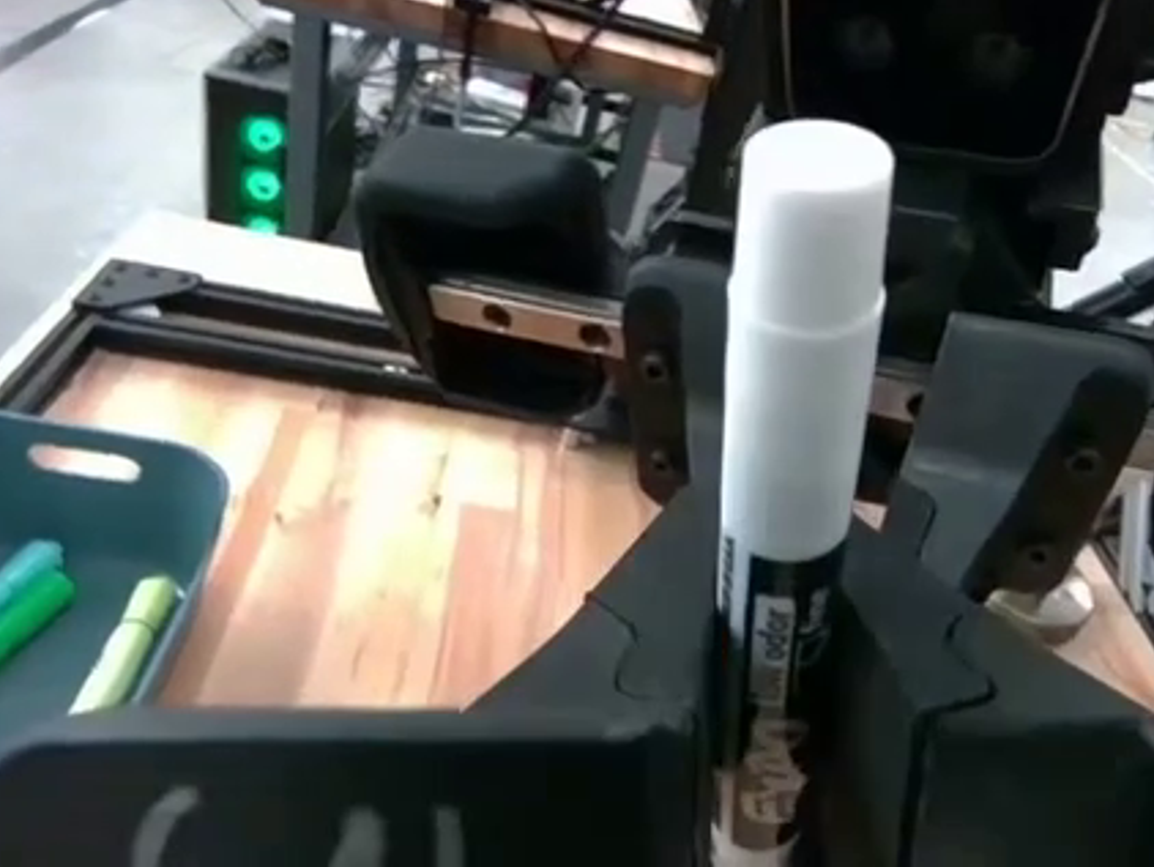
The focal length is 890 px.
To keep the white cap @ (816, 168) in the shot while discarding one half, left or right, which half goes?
left
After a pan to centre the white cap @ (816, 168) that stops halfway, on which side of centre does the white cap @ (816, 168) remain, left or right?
right
